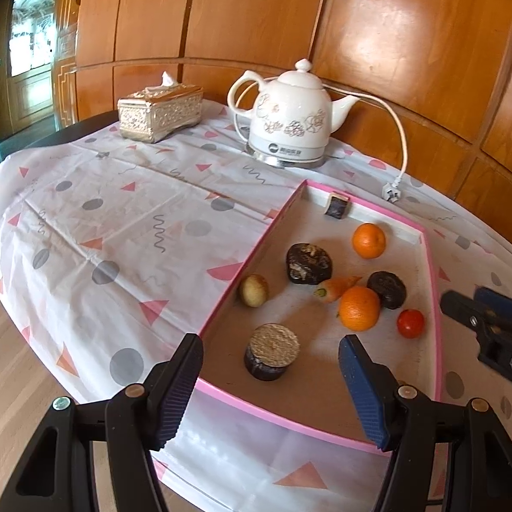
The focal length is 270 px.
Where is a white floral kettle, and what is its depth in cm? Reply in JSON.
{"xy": [292, 116], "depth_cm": 37.6}
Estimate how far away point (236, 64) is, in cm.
50.4
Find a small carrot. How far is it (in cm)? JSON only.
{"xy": [331, 290], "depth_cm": 22.7}
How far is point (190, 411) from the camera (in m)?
0.16
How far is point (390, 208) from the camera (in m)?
0.38
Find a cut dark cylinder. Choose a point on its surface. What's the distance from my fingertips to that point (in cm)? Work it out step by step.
Where the fingertips would meet: pixel (269, 337), depth ≈ 13.1 cm
Cut dark cylinder: pixel (273, 346), depth ≈ 17.4 cm
Forward = object depth − fingertip depth = 17.4 − 13.1 = 4.3 cm
Right of the fingertips ≈ 0.2 cm
Down from the fingertips ≈ 1.8 cm
Total distance = √(forward² + right² + down²) = √(4.3² + 0.2² + 1.8²) = 4.7 cm
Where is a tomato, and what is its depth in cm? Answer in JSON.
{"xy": [410, 321], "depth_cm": 21.6}
